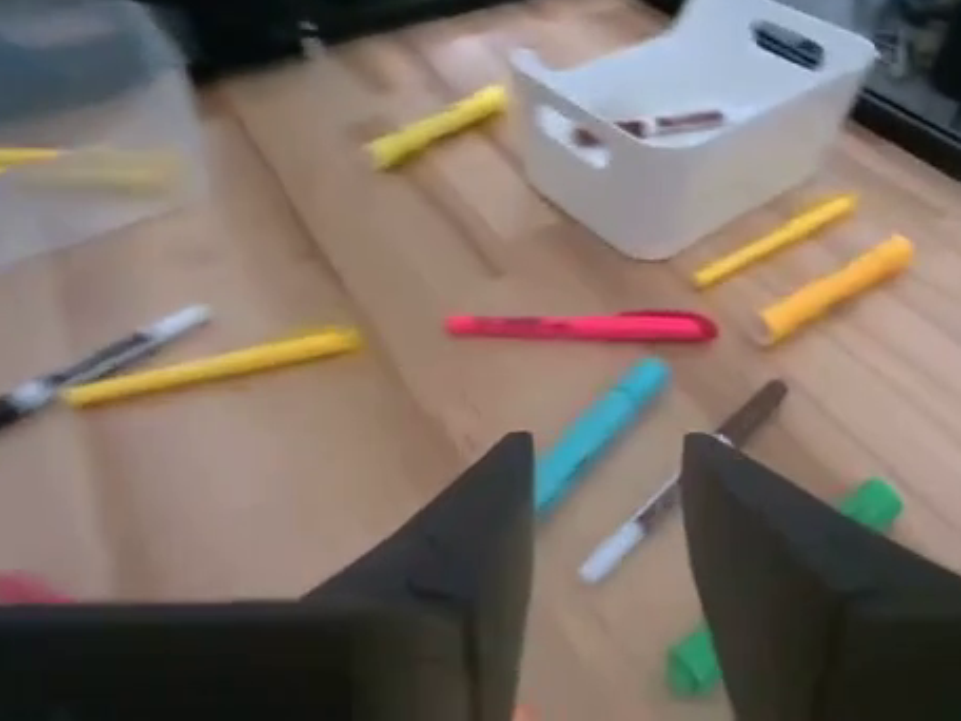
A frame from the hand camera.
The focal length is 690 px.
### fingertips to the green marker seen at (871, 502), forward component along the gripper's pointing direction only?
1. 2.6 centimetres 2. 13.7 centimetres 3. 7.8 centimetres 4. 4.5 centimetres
2. 13.7 centimetres

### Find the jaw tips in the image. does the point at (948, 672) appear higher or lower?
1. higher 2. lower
2. lower

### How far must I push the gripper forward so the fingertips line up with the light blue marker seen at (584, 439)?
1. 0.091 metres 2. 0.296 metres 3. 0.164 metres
3. 0.164 metres

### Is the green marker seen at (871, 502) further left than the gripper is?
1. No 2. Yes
1. No

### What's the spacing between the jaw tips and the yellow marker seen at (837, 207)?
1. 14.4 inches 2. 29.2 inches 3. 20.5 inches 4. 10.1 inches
1. 14.4 inches

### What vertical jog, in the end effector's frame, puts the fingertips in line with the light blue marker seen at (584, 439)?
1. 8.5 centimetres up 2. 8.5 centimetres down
2. 8.5 centimetres down

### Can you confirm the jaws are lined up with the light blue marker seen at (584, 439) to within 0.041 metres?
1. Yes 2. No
2. No

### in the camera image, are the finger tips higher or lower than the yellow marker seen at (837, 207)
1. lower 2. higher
1. lower

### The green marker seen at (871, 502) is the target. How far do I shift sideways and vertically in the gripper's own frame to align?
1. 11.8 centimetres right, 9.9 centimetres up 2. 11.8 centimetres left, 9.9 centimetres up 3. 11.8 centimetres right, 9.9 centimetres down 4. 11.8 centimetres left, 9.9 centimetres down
3. 11.8 centimetres right, 9.9 centimetres down

